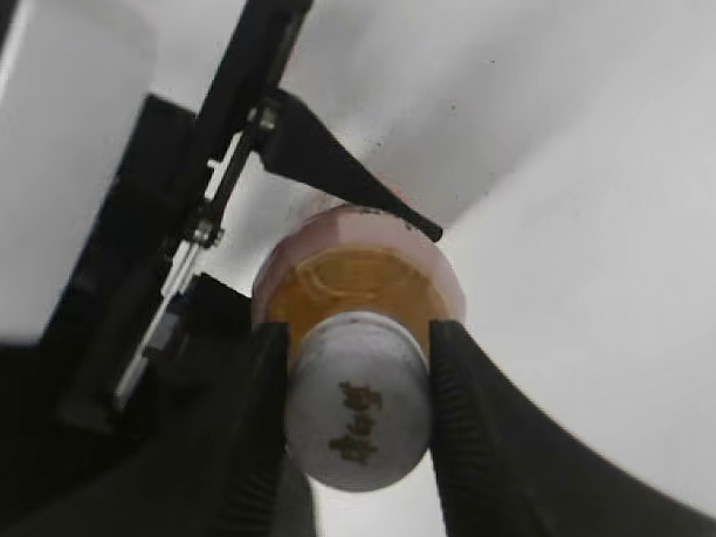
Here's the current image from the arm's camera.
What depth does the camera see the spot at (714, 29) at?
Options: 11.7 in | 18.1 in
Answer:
11.7 in
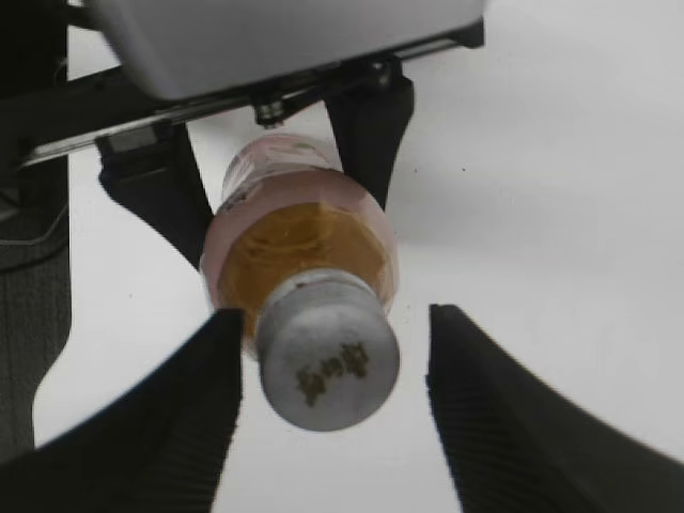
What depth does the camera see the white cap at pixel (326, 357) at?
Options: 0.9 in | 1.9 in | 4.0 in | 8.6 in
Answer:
4.0 in
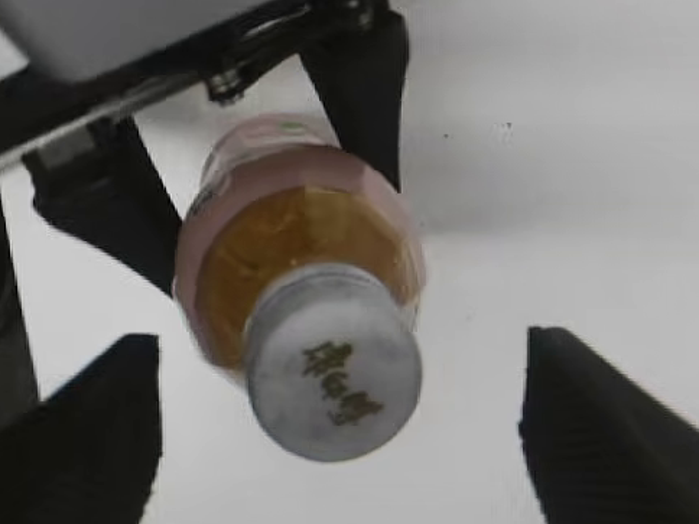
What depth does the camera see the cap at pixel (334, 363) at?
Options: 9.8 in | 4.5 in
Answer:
4.5 in
